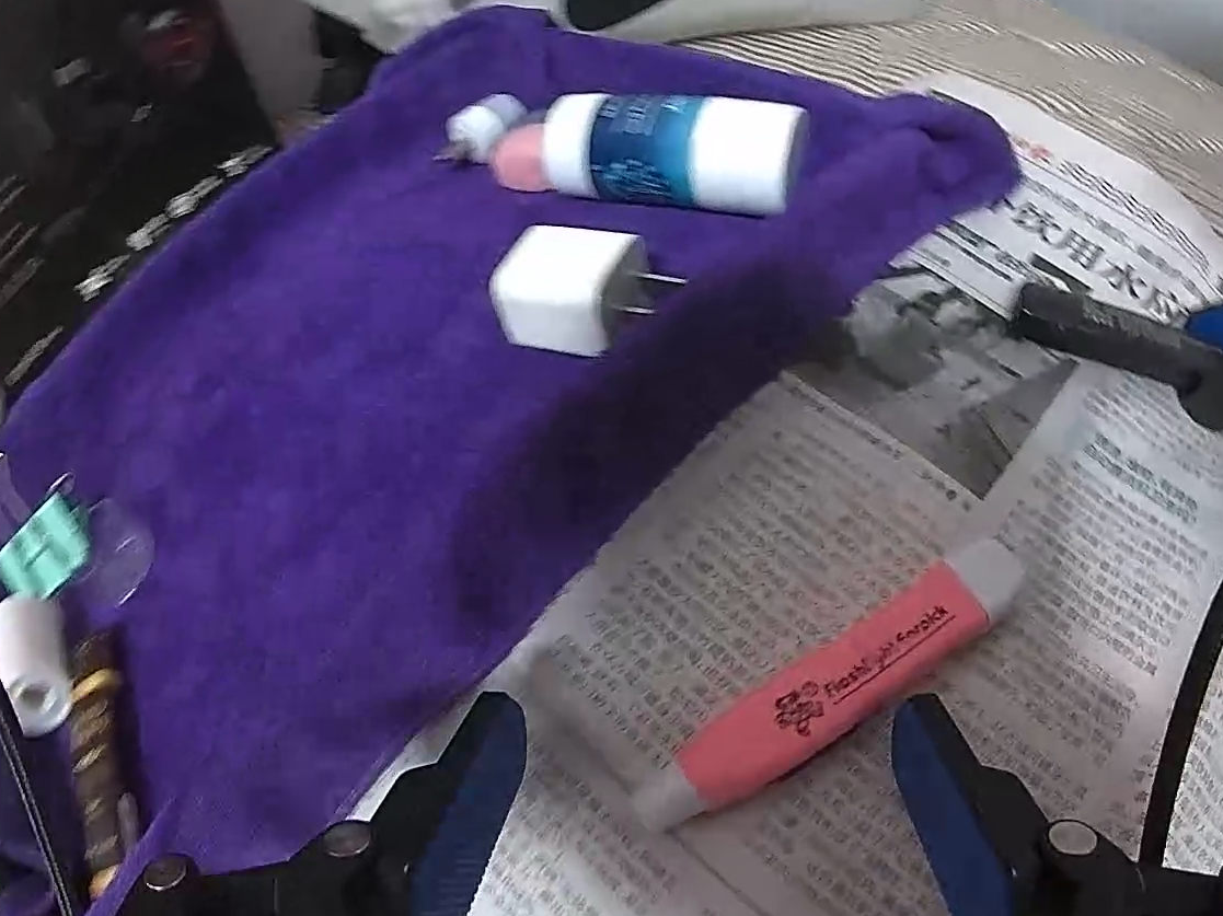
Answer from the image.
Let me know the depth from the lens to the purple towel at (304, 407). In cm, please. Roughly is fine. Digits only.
17
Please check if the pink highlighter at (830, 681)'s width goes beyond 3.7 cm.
nope
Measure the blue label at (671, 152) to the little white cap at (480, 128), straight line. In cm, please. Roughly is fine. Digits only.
9
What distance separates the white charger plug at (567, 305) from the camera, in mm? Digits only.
148
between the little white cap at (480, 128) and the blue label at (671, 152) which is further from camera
little white cap
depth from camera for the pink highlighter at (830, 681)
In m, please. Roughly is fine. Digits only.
0.12
